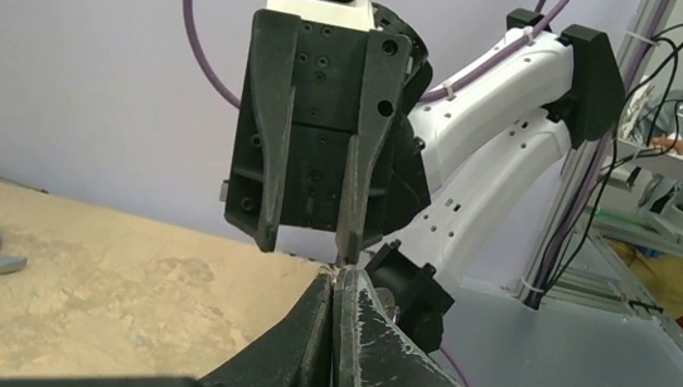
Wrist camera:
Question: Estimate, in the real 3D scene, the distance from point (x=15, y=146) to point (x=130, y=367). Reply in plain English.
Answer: Point (x=15, y=146) and point (x=130, y=367) are 45.9cm apart.

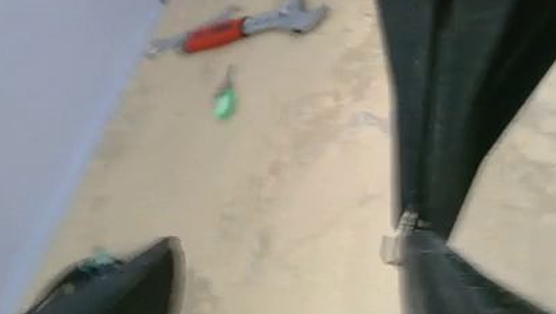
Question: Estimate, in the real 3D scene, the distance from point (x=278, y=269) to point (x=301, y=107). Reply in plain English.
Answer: Point (x=278, y=269) and point (x=301, y=107) are 17.8cm apart.

